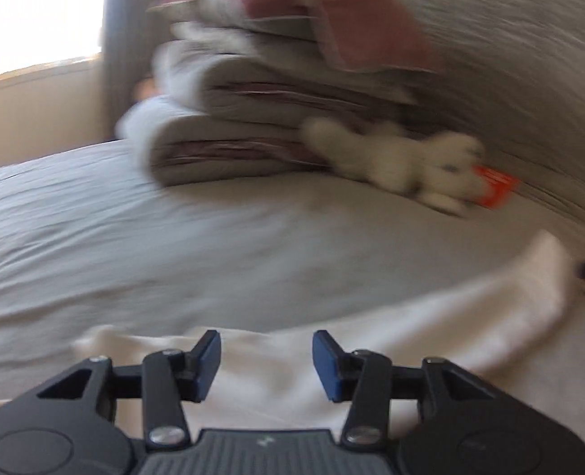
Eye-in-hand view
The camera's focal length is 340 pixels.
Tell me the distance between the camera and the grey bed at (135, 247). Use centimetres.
34.1 cm.
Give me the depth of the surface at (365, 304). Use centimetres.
26.9 cm.
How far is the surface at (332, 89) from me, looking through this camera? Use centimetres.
61.4 cm.
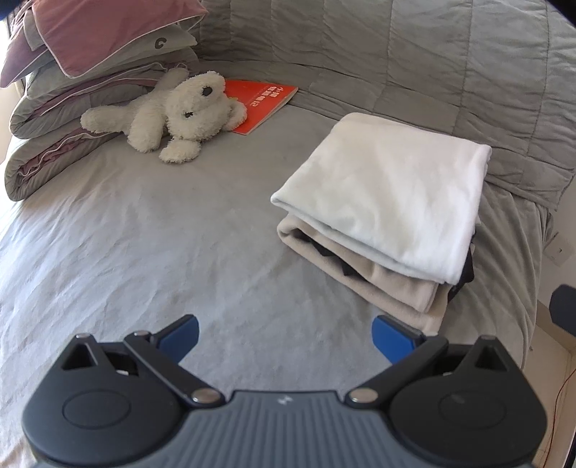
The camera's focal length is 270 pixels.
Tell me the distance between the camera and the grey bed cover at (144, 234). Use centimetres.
31.0 cm.
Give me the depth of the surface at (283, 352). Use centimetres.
22.0 cm.
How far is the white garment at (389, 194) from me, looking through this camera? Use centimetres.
21.7 cm.
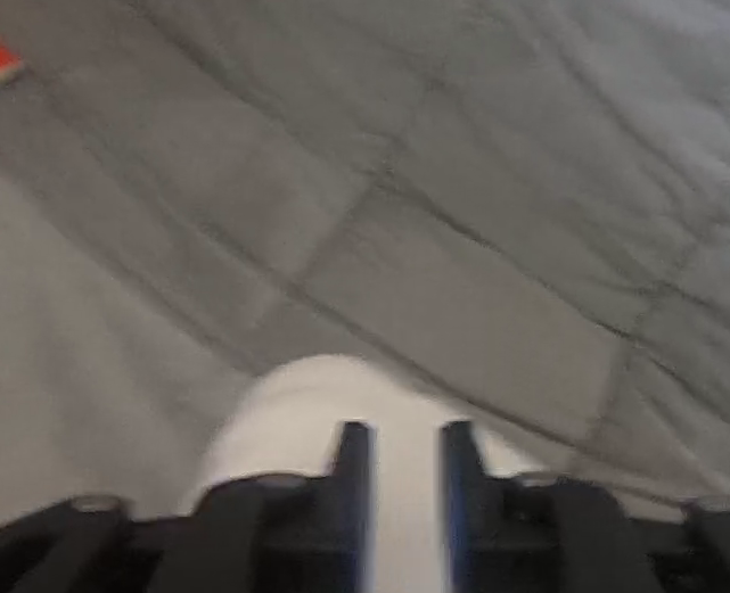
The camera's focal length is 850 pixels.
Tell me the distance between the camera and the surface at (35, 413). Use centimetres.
26.0 cm.
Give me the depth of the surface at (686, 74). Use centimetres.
33.6 cm.
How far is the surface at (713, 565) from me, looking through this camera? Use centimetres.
8.3 cm.
